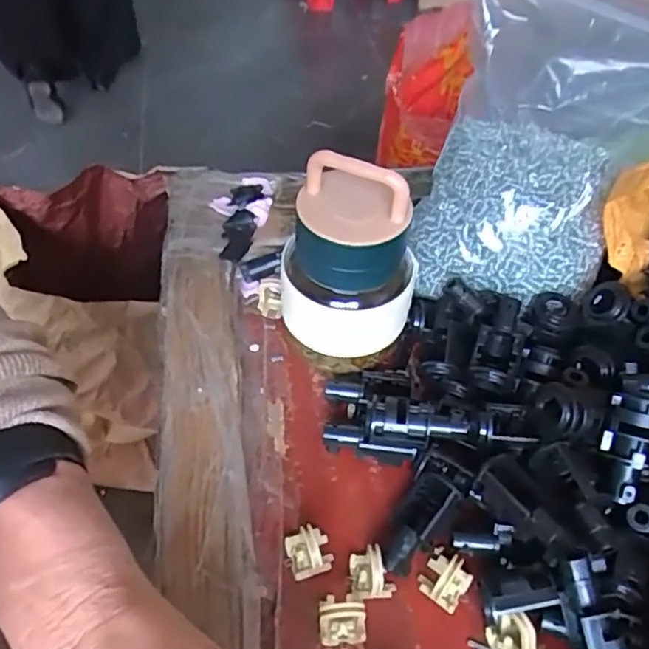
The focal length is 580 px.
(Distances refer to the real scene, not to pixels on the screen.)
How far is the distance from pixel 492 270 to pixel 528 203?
0.141 feet

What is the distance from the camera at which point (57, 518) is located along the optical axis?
229mm

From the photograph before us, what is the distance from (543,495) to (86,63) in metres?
2.071

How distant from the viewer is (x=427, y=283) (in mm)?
370

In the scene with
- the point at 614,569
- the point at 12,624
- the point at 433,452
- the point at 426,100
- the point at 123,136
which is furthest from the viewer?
the point at 123,136

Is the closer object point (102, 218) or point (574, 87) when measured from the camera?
point (574, 87)

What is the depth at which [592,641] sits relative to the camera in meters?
0.234

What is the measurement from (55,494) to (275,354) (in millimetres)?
164

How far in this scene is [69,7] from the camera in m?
1.654

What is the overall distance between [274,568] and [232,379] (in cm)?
10.9

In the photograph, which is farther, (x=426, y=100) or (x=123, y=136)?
(x=123, y=136)

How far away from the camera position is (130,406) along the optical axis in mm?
715

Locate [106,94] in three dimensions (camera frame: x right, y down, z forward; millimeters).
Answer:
(-735, -774, 1968)

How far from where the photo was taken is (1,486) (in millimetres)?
237

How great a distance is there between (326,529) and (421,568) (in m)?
0.052

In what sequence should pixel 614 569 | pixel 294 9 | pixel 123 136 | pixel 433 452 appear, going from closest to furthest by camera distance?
pixel 614 569
pixel 433 452
pixel 123 136
pixel 294 9

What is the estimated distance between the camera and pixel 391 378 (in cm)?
34.7

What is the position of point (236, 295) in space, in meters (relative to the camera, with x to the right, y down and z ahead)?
(-0.061, -0.020, 0.405)

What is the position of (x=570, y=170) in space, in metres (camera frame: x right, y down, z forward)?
(0.142, -0.089, 0.336)

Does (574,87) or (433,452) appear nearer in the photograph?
(433,452)

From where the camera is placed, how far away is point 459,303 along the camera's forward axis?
0.345 m

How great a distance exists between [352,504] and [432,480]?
45mm

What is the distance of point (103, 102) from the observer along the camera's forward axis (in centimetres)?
198.5
